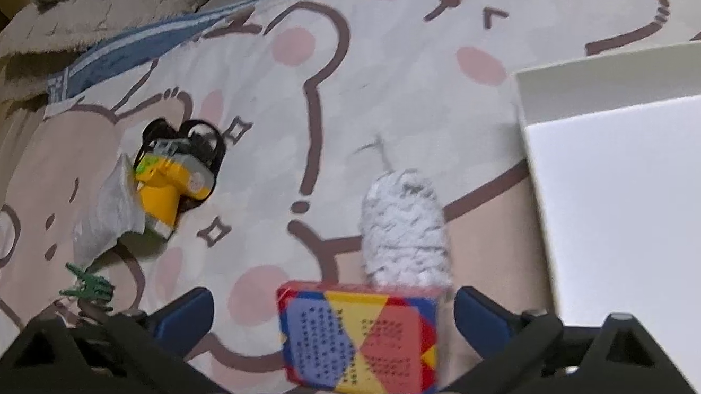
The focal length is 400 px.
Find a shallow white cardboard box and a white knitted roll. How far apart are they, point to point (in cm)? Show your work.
Shallow white cardboard box: at (647, 196), depth ≈ 18.1 cm
White knitted roll: at (405, 233), depth ≈ 20.1 cm
Offset across the image ≈ 14.9 cm
Depth offset = 20.1 - 18.1 = 2.0 cm
Total distance = sqrt(offset across the image^2 + depth offset^2) = sqrt(14.9^2 + 2.0^2) = 15.0 cm
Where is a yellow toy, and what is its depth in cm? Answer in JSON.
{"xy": [169, 191], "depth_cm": 32.1}
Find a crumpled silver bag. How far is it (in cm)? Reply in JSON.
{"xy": [108, 212], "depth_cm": 29.9}
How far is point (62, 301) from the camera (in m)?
0.33
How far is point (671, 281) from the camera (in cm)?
15.4
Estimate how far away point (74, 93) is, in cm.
51.0
